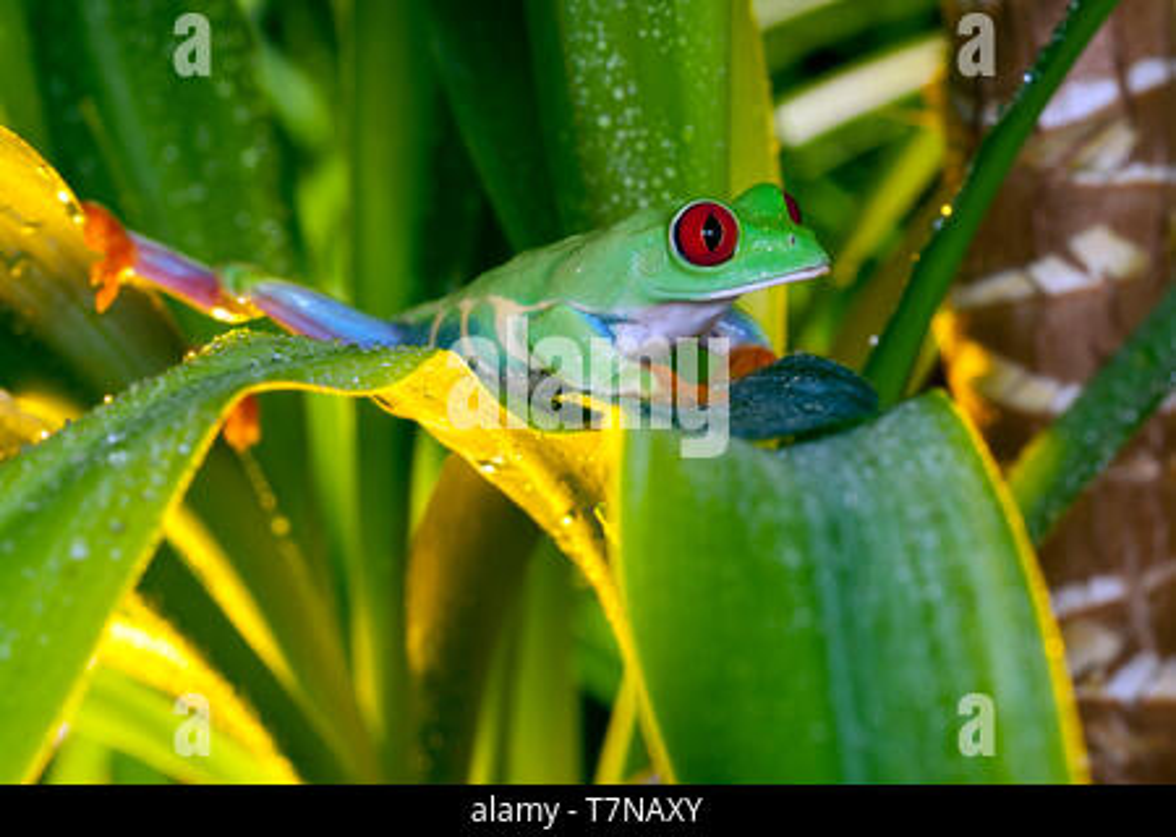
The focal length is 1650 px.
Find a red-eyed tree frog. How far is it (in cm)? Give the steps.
Position in the image: (531, 289)
Endpoints: (103, 304), (824, 273)
Size in pixels = sqrt((824 - 103)**2 + (304 - 273)**2) = 722 px
True size ~ 7.6 cm
Depth = focal length * true size / size in pixels = 1650 * 7.6 / 722 = 17.4 cm
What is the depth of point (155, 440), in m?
0.12
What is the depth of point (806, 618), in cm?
11.3
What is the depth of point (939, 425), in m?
0.12
